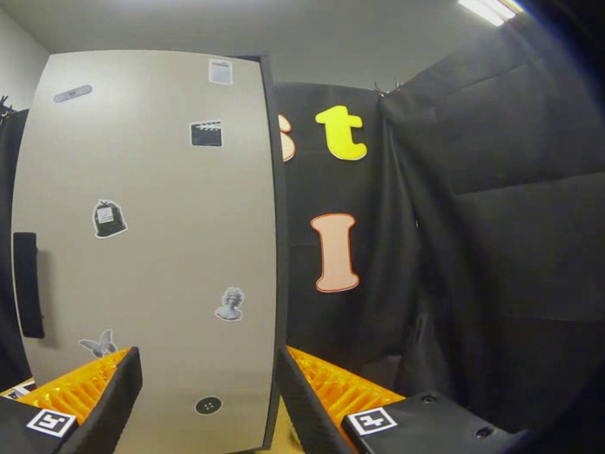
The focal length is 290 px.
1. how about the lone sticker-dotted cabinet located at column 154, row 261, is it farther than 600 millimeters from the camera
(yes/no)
No.
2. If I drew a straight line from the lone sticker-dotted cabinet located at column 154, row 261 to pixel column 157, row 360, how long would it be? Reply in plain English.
Around 159 millimeters, point to point.
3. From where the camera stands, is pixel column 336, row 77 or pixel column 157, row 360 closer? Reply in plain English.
Pixel column 157, row 360 sits closer.
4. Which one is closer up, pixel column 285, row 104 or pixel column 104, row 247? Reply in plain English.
Closer: pixel column 104, row 247
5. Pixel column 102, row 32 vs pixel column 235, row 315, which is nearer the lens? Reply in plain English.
Looks like pixel column 235, row 315.
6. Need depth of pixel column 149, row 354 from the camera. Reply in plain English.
Estimated at 295 millimeters.
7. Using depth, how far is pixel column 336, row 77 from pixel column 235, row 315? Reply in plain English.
The distance is about 1311 millimeters.
